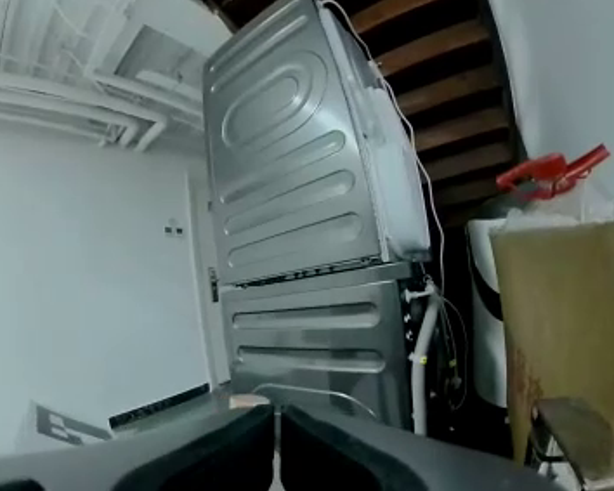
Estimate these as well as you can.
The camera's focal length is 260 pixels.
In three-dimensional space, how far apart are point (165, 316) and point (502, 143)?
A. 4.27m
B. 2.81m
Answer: B
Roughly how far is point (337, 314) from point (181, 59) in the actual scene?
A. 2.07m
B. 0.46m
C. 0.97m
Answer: A
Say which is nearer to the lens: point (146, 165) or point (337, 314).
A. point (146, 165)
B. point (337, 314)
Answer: B
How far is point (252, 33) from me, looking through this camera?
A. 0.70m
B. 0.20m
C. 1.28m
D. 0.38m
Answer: A
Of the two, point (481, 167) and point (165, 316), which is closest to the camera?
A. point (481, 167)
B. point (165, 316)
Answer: A
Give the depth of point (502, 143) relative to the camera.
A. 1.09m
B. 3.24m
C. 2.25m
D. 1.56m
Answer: D
